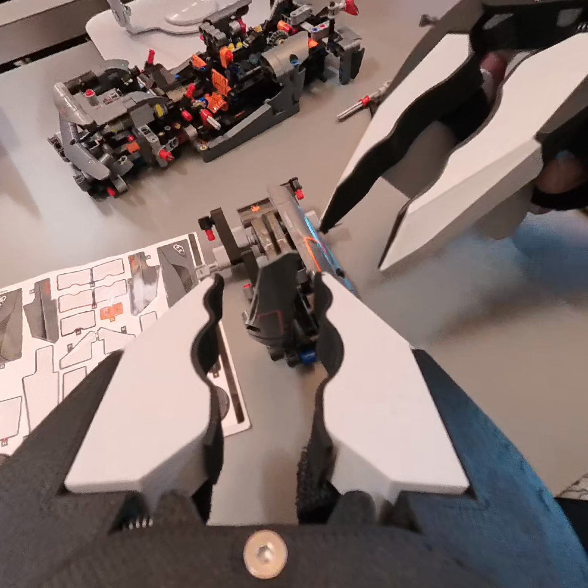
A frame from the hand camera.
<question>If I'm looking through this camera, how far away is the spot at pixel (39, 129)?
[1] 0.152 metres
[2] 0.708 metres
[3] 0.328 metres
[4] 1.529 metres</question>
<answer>[3]</answer>
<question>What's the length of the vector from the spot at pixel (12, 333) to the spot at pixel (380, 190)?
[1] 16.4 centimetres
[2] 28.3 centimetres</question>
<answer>[2]</answer>
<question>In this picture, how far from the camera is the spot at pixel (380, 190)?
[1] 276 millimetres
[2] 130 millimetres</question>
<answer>[1]</answer>
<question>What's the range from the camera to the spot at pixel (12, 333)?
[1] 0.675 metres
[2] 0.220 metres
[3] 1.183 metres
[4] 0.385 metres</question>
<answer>[2]</answer>
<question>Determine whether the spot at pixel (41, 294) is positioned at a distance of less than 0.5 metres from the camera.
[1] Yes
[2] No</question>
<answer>[1]</answer>
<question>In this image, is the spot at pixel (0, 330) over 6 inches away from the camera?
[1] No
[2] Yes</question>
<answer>[2]</answer>
